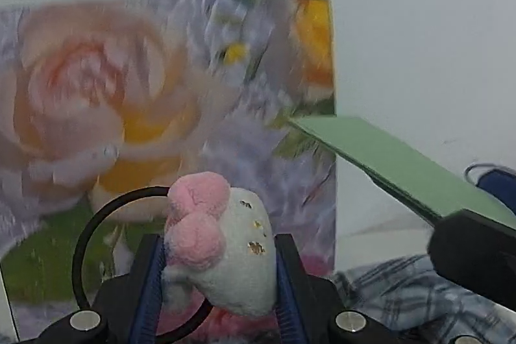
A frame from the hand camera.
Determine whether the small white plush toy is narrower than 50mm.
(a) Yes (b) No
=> (a) Yes
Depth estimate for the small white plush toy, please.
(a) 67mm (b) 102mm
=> (b) 102mm
